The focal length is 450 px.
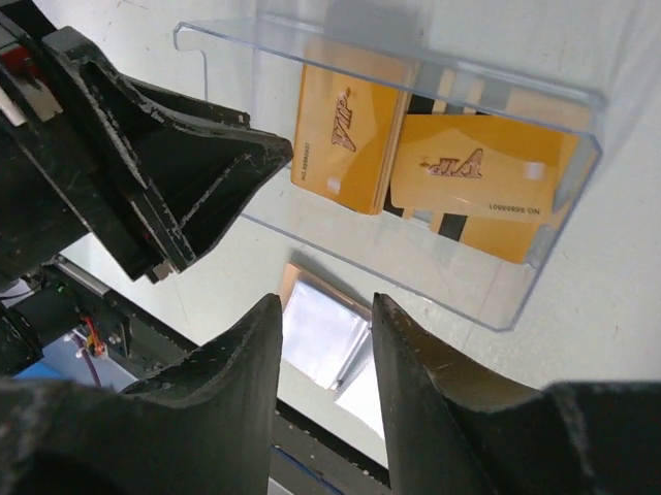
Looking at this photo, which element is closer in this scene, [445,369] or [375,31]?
[445,369]

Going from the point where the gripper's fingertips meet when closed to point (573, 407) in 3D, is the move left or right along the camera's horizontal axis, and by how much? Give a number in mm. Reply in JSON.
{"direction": "right", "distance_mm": 21}

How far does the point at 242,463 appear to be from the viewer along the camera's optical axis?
8.1 cm

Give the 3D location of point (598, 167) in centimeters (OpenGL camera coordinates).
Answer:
(12.5, 3.7, -20.6)

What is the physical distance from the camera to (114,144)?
5.68 inches

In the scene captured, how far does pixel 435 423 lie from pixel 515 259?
200 mm

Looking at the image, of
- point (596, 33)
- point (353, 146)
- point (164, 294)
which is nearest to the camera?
point (596, 33)

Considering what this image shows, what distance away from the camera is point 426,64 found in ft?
0.729

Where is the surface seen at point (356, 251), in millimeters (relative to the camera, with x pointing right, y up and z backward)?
(18, -2, -300)

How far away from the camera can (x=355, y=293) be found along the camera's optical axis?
1.047 feet

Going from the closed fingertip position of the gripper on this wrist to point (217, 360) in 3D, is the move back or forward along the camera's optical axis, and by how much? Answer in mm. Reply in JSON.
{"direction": "back", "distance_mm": 61}

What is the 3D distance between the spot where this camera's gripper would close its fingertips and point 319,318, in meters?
0.194

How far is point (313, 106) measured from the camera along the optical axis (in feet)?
0.810

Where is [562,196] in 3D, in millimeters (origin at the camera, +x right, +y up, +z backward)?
(115, 25, -220)

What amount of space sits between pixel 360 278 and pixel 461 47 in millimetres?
159

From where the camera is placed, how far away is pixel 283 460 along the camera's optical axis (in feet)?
1.578

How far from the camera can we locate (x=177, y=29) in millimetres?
288

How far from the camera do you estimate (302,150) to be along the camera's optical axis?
264mm

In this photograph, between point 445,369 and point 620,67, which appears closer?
point 445,369

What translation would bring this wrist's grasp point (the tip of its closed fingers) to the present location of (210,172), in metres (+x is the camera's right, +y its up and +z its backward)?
(-0.050, 0.050, -0.040)

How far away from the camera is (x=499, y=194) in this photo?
23.0 cm

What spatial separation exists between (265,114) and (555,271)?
0.197 m

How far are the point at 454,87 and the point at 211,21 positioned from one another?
0.159 m

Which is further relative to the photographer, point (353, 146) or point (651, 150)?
point (353, 146)

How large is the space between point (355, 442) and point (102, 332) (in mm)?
352

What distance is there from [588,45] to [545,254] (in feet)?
0.336

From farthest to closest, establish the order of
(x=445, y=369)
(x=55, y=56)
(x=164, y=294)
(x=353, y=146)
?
(x=164, y=294), (x=353, y=146), (x=55, y=56), (x=445, y=369)
